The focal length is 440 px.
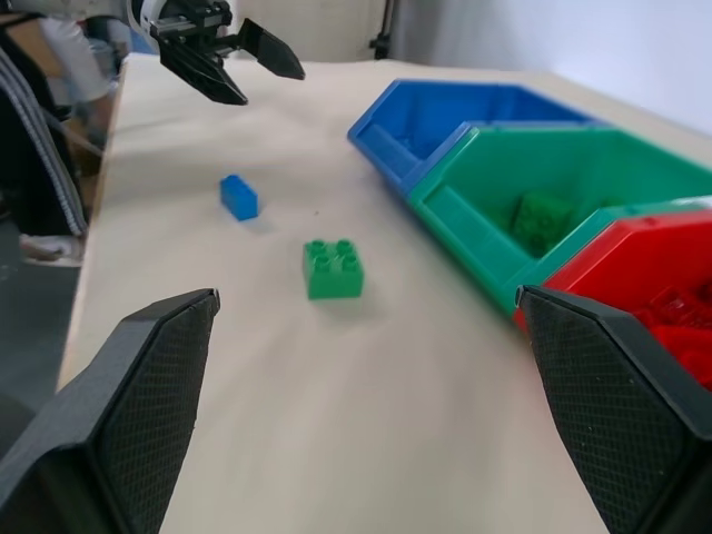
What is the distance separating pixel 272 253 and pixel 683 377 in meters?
0.24

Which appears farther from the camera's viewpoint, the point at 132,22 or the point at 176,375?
the point at 132,22

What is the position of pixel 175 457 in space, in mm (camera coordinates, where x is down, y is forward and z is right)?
(33, 74, -30)

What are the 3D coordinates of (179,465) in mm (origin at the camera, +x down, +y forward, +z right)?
(35, 76, -30)

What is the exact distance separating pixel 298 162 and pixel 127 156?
0.462 feet

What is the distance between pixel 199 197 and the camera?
1.054ft

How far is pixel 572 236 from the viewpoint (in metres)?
0.21

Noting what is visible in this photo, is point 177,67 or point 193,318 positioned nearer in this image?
point 193,318

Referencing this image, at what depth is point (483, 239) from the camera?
246 millimetres

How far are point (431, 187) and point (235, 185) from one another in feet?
0.44

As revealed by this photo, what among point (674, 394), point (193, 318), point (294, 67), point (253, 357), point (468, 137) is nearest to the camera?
point (674, 394)

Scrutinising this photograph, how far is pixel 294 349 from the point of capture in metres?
0.21

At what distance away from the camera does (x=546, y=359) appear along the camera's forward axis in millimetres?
91

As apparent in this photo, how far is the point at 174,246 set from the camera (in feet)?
0.89

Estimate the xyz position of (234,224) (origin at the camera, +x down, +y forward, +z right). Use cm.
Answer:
(-2.8, 29.9, -7.9)

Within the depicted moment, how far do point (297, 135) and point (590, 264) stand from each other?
31.8cm

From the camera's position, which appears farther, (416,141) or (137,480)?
(416,141)

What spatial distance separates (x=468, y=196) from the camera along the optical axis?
30.2cm

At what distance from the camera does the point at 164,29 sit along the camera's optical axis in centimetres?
31.3

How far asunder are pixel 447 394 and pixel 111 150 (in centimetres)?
33.2

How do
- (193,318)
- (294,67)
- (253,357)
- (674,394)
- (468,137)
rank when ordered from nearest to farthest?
(674,394) → (193,318) → (253,357) → (468,137) → (294,67)

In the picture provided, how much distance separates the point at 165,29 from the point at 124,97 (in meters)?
0.20

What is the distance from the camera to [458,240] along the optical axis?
0.843 feet
